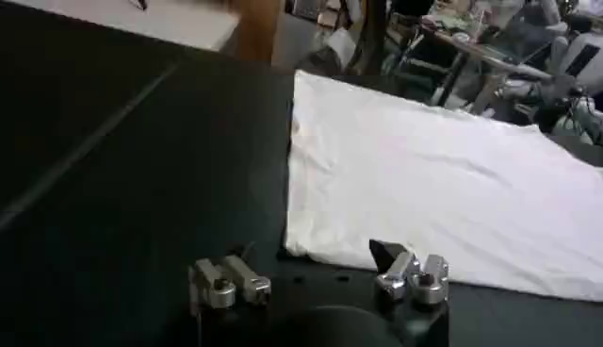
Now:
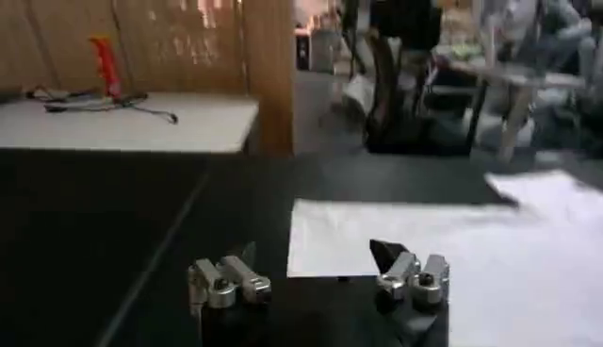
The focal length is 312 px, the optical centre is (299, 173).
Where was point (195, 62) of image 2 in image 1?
out of view
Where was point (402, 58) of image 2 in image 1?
[392, 17]
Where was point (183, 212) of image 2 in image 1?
[147, 89]
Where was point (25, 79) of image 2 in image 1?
out of view
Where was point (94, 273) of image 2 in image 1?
[35, 122]
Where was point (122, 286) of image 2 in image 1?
[70, 139]
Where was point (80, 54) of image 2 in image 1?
out of view
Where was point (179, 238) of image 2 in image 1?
[141, 110]
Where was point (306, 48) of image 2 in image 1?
out of view
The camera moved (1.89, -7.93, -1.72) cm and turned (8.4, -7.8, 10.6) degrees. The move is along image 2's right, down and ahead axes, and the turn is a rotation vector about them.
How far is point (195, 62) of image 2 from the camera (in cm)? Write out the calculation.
Match in image 1: out of view, so can't triangulate
Estimated depth: about 128.7 cm
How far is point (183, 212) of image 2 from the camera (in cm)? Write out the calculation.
Match in image 1: (147, 89)
Lens distortion: small
Corrected for the turn = (147, 89) rotated by (-8.4, 7.8, -10.6) degrees = (191, 163)
Disparity in y = 163 - 212 = -49 px
Pixels from centre = 163 - 173 = -10 px
Depth = (focal length * move down - pixels from centre * move ahead) / disparity = (312 * (-7.93) - (-10) * (-1.72)) / (-49) = (-2474.16 - 17.2) / (-49) = -2491.36 / (-49) = 50.8 cm
